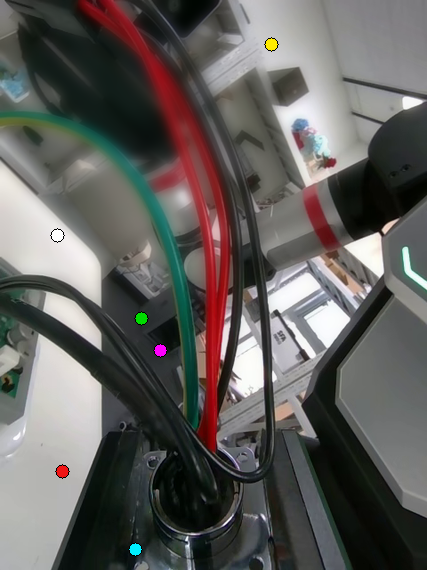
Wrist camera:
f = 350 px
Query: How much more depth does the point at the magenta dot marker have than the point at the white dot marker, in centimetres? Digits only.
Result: 209
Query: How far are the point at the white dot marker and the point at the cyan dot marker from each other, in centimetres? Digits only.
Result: 83
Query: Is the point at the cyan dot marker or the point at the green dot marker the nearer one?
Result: point at the cyan dot marker
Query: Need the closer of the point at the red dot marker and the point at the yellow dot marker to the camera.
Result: point at the red dot marker
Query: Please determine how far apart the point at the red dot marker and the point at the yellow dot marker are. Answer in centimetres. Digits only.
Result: 431
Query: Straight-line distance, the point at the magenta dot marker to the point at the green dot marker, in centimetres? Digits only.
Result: 32
